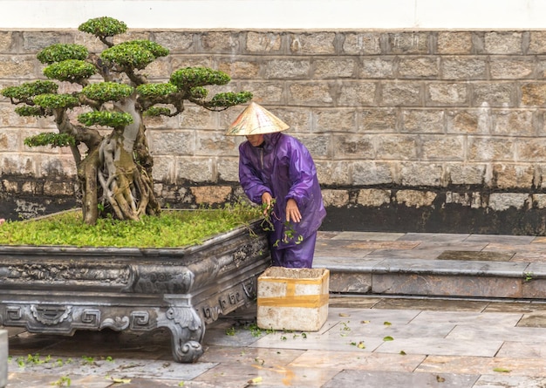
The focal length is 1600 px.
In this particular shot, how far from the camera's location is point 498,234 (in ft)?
52.3

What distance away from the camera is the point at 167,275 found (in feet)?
30.8

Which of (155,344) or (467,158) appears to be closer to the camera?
(155,344)

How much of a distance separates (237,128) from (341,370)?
261 cm

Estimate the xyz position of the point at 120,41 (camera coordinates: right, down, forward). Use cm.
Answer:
(-157, -157, 1649)

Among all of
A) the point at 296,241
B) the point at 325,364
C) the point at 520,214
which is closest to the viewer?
the point at 325,364

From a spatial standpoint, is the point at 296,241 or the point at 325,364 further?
the point at 296,241

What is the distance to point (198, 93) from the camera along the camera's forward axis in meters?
11.5

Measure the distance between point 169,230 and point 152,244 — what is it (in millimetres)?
819

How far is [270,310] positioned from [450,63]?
579cm

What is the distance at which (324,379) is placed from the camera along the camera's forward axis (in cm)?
878

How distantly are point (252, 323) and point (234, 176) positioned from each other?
5.60 meters

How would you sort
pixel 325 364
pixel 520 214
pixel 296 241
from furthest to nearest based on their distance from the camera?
pixel 520 214, pixel 296 241, pixel 325 364

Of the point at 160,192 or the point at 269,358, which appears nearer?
the point at 269,358

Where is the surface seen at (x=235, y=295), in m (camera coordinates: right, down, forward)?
(-0.24, 0.66, 10.53)

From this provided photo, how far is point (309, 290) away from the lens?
34.6ft

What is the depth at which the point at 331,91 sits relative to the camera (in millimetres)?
16100

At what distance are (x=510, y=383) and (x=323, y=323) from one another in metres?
2.45

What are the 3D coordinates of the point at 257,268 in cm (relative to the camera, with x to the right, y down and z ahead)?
(-11, 52, 1122)

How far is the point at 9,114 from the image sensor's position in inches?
670

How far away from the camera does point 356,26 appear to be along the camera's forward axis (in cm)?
1603

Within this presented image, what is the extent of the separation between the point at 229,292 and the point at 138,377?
157 cm

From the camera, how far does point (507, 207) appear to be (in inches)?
623
